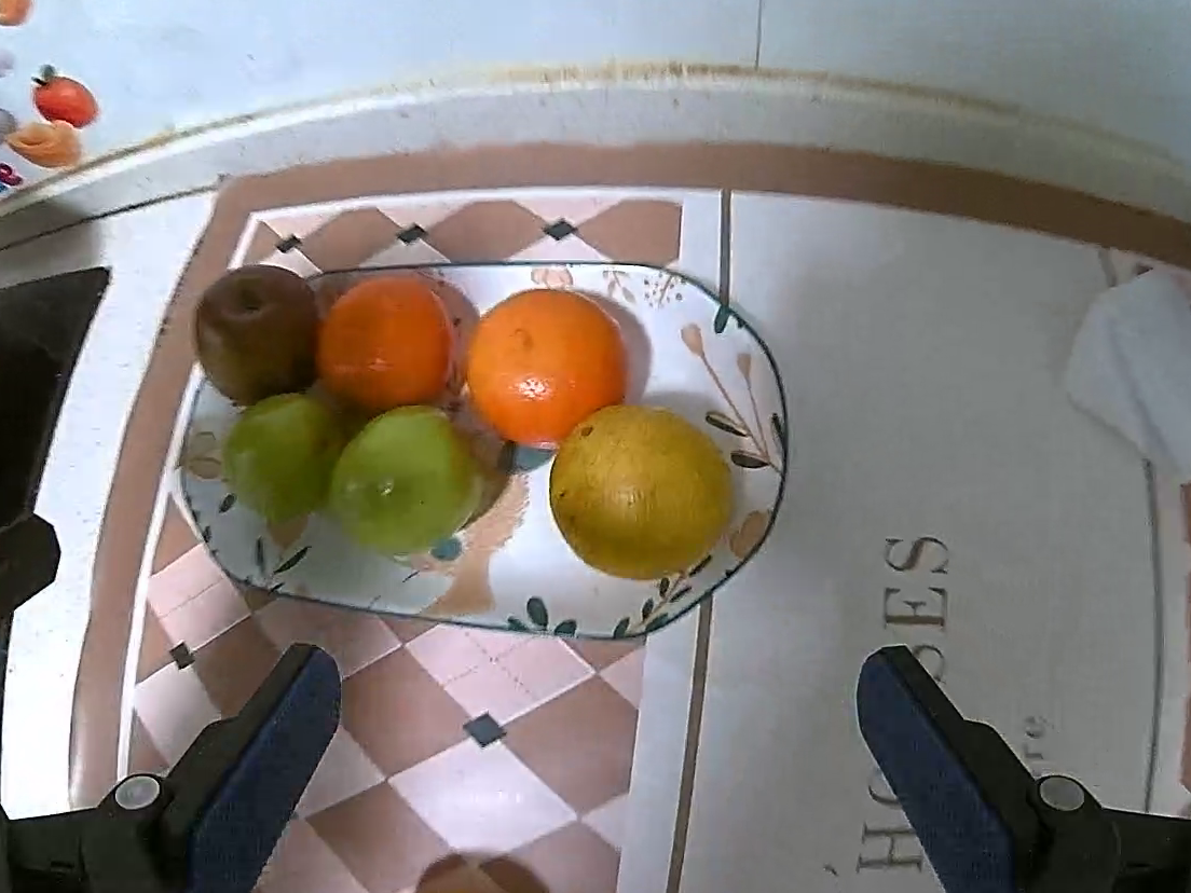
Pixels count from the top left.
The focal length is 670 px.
In 'from the camera, the apple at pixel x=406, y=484 is on the ___ of the round yellow lemon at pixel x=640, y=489', which option is incorrect, right or left?
right
Suppose the apple is pushed on its right side, camera view. Does it slide toward the round yellow lemon?
no
